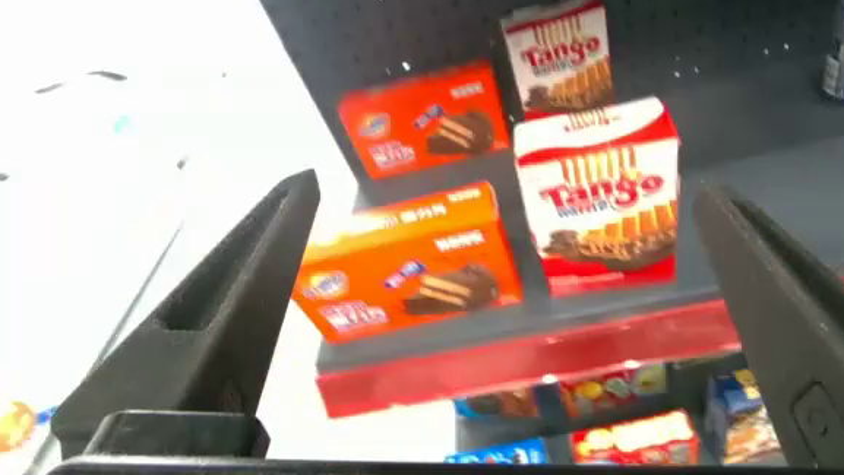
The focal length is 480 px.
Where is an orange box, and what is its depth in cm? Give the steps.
Pixel: (423, 123)
Edge pixels: (351, 139), (499, 103)
Apparent span = sqrt((499 - 351)^2 + (139 - 103)^2) = 152 px
True span: about 16.2 cm
Distance = focal length * true span / apparent span = 480 * 16.2 / 152 = 51.2 cm
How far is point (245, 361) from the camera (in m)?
0.084
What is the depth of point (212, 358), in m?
0.073
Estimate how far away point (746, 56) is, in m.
0.537
